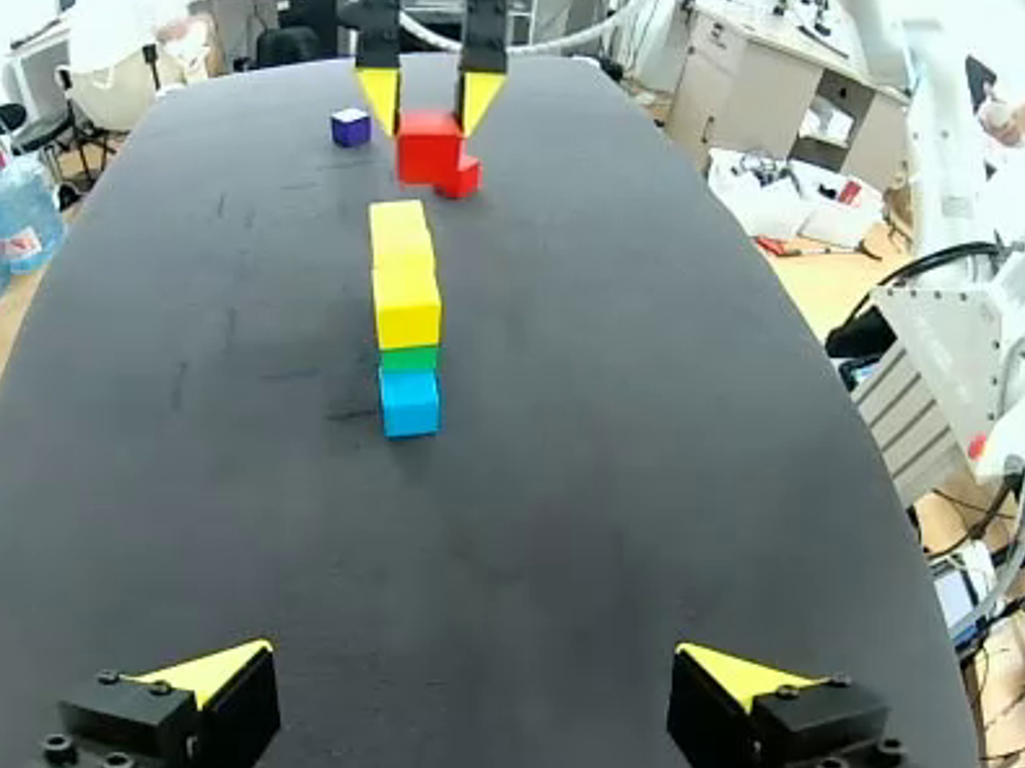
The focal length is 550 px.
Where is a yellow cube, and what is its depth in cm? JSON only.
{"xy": [403, 286], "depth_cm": 25.8}
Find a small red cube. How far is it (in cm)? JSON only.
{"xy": [473, 175], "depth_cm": 44.4}
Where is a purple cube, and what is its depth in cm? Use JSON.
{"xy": [351, 128], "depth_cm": 47.8}
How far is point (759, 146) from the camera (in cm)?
168.3
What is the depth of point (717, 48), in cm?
144.3
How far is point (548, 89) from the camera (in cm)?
61.3
